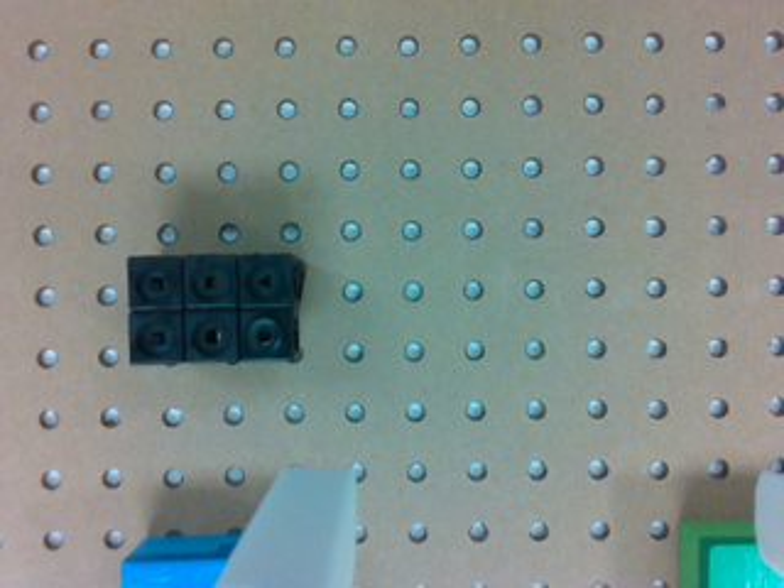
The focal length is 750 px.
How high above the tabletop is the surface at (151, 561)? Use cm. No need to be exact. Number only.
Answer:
3
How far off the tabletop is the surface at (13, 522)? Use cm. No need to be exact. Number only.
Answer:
0
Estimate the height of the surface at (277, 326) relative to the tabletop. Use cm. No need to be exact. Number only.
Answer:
4
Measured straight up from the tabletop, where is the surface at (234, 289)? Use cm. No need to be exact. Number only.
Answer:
4
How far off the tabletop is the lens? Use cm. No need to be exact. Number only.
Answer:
31
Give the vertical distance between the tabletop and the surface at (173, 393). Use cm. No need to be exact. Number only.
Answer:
0
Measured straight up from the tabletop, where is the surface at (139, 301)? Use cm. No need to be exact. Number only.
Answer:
4
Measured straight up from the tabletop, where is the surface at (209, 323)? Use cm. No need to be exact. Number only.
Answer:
4
